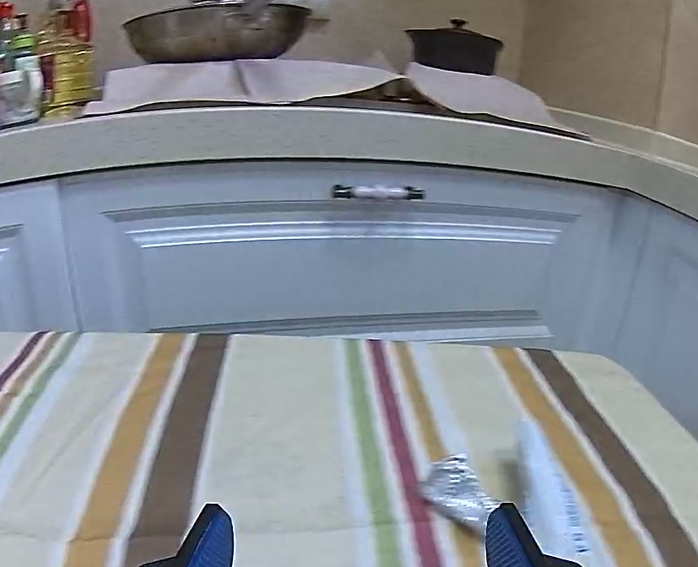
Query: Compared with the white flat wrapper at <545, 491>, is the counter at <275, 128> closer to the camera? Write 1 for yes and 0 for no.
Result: 0
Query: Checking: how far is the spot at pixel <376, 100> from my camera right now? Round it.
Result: Somewhere near 0.66 m.
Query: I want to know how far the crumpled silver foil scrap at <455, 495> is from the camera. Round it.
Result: It's 0.25 m away.
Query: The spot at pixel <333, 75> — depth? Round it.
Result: The spot at pixel <333, 75> sits about 0.67 m away.
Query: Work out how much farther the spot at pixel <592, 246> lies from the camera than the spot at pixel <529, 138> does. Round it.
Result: That's about 0.11 m.
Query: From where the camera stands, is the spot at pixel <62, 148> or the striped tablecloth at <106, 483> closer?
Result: Going with the striped tablecloth at <106, 483>.
